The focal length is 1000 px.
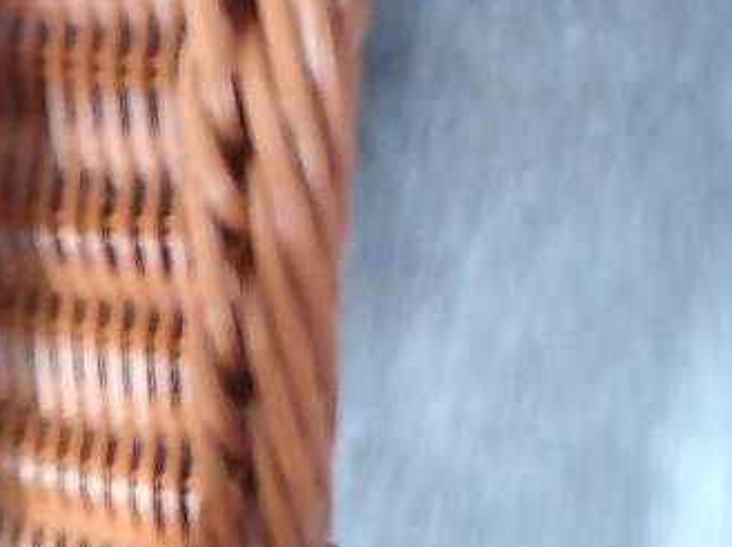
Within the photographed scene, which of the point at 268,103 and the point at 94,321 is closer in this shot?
the point at 268,103

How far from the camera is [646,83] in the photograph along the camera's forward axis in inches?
6.16

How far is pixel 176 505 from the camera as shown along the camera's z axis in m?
0.140

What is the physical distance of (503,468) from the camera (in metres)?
0.172

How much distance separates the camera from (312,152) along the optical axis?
0.093 meters

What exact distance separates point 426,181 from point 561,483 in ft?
0.182

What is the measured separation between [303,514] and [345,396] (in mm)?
80

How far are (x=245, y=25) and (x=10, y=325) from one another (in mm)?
74

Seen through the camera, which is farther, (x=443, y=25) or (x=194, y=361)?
(x=443, y=25)

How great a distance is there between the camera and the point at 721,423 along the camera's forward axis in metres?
0.161

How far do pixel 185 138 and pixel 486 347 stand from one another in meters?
0.084

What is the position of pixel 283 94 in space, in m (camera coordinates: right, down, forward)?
(-0.008, -0.016, 0.093)

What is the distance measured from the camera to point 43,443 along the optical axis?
14.7 centimetres

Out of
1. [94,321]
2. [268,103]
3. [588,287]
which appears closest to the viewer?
[268,103]

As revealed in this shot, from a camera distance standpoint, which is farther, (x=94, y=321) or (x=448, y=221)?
(x=448, y=221)

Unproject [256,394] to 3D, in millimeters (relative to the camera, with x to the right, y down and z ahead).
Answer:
(-11, 12, 96)

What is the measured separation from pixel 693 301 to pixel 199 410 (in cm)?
9.0

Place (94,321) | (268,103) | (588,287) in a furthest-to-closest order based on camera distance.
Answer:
1. (588,287)
2. (94,321)
3. (268,103)

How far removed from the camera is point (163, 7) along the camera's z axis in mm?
135

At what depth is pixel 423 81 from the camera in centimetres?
16.5

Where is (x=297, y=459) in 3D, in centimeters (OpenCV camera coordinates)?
(-0.7, 1.8, 9.6)

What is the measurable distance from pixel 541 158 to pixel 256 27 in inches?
3.05

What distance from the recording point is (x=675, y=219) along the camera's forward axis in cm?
15.8
